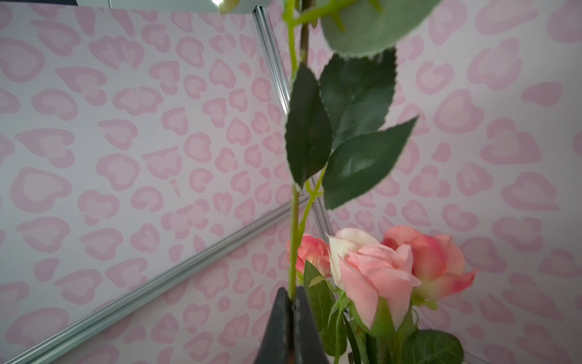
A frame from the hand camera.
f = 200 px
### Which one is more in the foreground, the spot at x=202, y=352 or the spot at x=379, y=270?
The spot at x=379, y=270.

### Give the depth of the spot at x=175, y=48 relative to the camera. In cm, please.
50.1 cm.

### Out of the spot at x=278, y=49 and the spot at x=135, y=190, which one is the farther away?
The spot at x=278, y=49.

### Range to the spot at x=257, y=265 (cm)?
59.1 cm.

